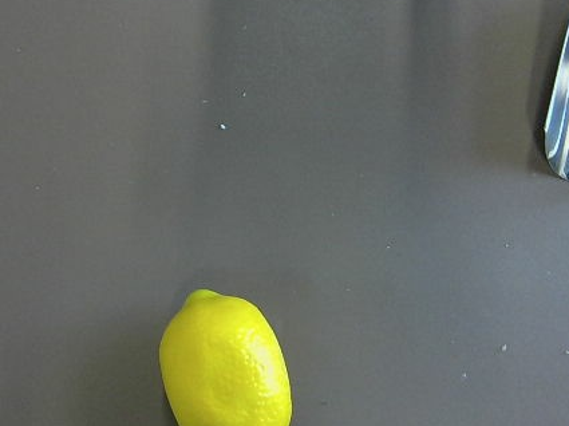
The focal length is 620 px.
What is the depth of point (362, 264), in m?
0.357
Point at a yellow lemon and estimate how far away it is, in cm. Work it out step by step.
Position in the image: (225, 381)
Edge pixels: (167, 394), (285, 368)
Apparent span = sqrt((285 - 167)^2 + (394 - 368)^2) = 121 px
Actual span: about 5.9 cm
Distance = focal length * actual span / apparent span = 620 * 5.9 / 121 = 30.2 cm
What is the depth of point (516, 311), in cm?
34.9
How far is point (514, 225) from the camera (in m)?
0.356
